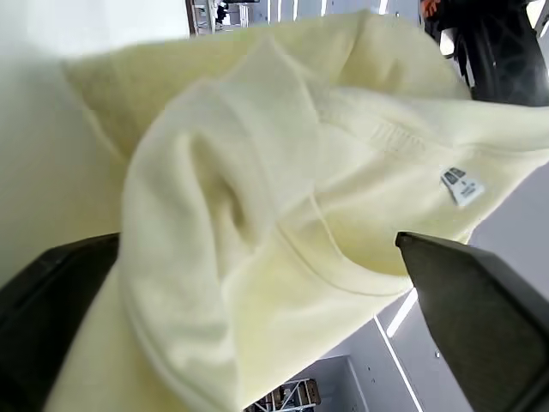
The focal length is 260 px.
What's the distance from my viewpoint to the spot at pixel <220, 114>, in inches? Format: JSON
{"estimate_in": 2.9}
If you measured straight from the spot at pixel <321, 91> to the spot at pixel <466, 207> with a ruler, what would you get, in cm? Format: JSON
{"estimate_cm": 10.1}
